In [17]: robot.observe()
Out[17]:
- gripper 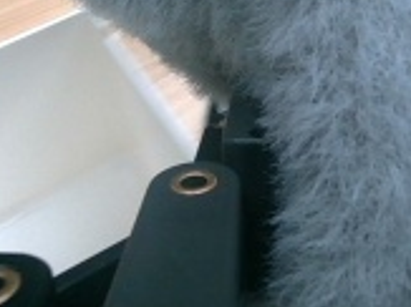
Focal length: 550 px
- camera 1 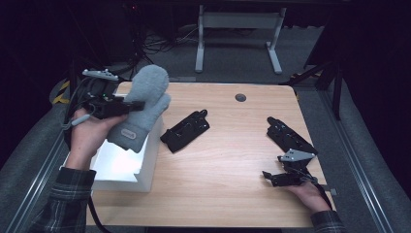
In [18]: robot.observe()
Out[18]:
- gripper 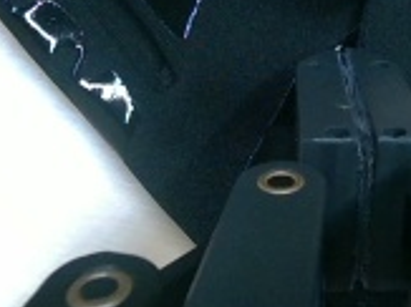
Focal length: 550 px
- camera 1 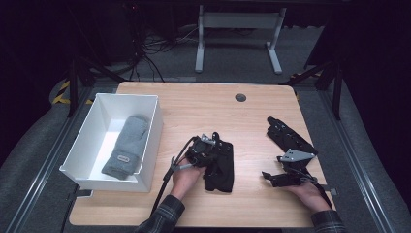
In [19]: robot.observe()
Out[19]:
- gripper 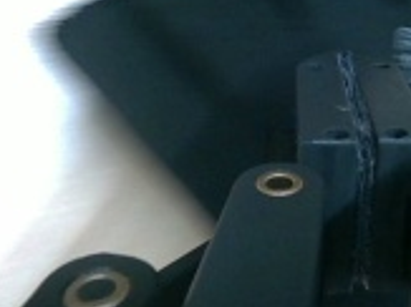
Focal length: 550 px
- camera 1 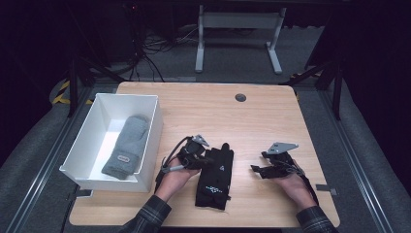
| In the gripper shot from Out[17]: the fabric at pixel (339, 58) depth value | 75mm |
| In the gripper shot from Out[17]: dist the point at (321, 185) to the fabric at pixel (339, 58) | 18mm |
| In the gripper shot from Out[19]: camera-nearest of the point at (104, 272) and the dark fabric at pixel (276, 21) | the point at (104, 272) |
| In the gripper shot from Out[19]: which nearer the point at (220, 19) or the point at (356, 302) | the point at (356, 302) |
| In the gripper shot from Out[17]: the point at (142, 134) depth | 333mm |
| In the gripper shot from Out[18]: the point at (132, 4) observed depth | 104mm |
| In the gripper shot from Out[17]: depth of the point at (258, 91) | 88mm |
